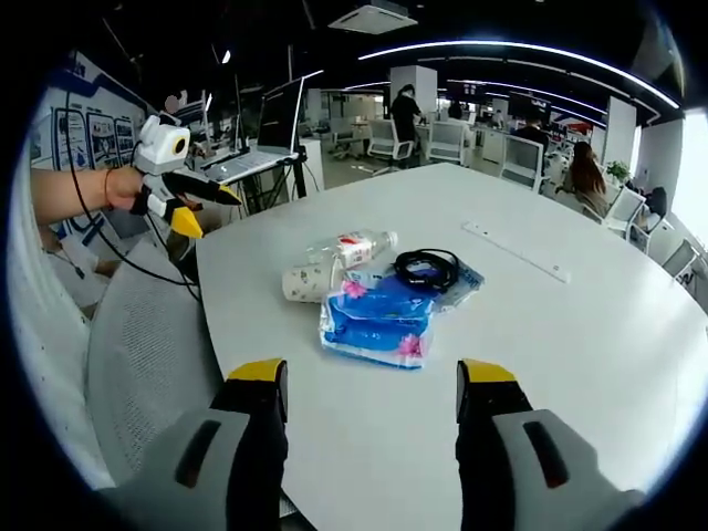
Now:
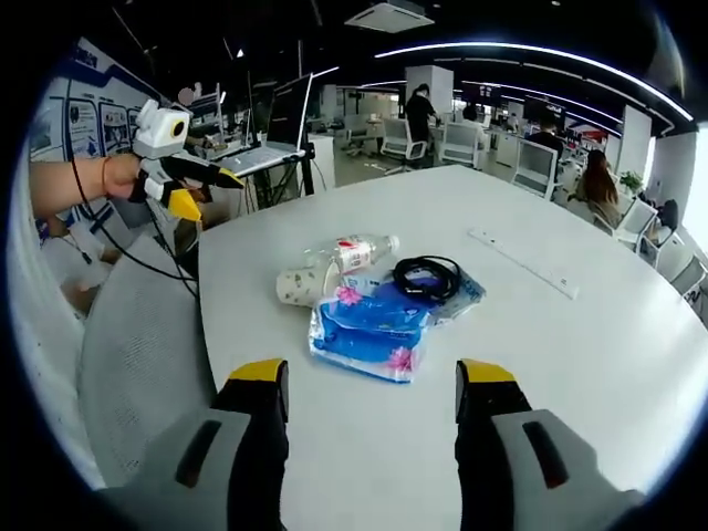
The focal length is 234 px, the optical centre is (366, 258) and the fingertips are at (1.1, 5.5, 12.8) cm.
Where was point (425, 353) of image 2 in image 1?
[432, 340]
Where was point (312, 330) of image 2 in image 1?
[323, 323]
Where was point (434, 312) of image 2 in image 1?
[437, 300]
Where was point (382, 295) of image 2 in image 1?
[385, 288]
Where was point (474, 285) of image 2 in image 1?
[472, 274]
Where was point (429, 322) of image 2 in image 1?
[434, 309]
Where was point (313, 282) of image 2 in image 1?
[320, 277]
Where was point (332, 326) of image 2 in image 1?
[341, 319]
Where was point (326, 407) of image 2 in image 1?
[340, 397]
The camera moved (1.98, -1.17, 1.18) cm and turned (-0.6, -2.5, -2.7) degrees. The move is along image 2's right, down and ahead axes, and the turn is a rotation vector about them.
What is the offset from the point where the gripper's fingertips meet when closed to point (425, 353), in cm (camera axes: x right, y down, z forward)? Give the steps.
Match in image 1: (432, 340)
Lens distortion: small
Corrected for the turn = (432, 340) rotated by (0.6, 2.5, 2.7) degrees = (439, 342)
Shift in x = 439 - 425 = 14 px
Pixels from centre = 439 - 366 = 73 px
Depth = (focal length · move right - pixels from centre · move ahead) / shift = (234 · 1.98 - 73 · 1.18) / 14 = (463.32 - 86.14) / 14 = 377.18 / 14 = 26.9 cm
Right of the camera ≈ 7.4 cm
Down from the camera ≈ 11.9 cm
From the fingertips = (right, down, depth) - fingertips = (7.4, 11.9, 26.9) - (1.1, 5.5, 12.8) = (6.3, 6.4, 14.1) cm
Would closing now pinch that exact spot? no
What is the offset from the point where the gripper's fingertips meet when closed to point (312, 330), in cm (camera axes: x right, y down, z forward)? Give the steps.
Match in image 1: (323, 323)
Lens distortion: small
Corrected for the turn = (323, 323) rotated by (0.6, 2.5, 2.7) degrees = (331, 318)
Shift in x = 331 - 312 = 19 px
Pixels from centre = 331 - 366 = -35 px
Depth = (focal length · move right - pixels from centre · move ahead) / shift = (234 · 1.98 - (-35) · 1.18) / 19 = (463.32 - (-41.3)) / 19 = 504.62 / 19 = 26.6 cm
Right of the camera ≈ -6.4 cm
Down from the camera ≈ 8.5 cm
From the fingertips = (right, down, depth) - fingertips = (-6.4, 8.5, 26.6) - (1.1, 5.5, 12.8) = (-7.5, 3.0, 13.8) cm
Would closing now pinch that exact spot? no
